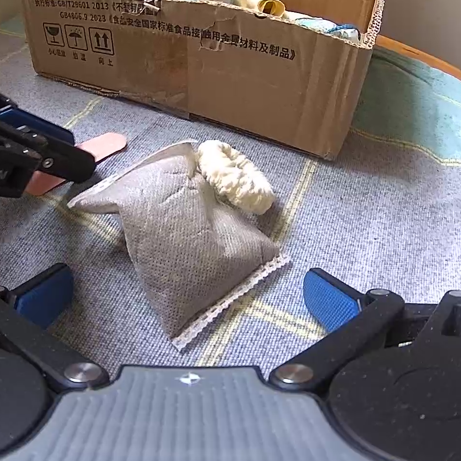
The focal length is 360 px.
For someone opposite the camera, to bring the grey fabric pouch closer to the strip, should I say move it to your right or left? Format: JSON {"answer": "right"}
Which direction, right or left, in the image should the strip be carried to place it onto the grey fabric pouch? Format: JSON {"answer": "right"}
Cropping away the upper part of the picture bit by bit, which of the strip or the grey fabric pouch is the last to remain? Format: JSON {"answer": "the grey fabric pouch"}
Would the strip need a longer hook than the grey fabric pouch to pull it in to the camera? Format: JSON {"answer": "yes"}
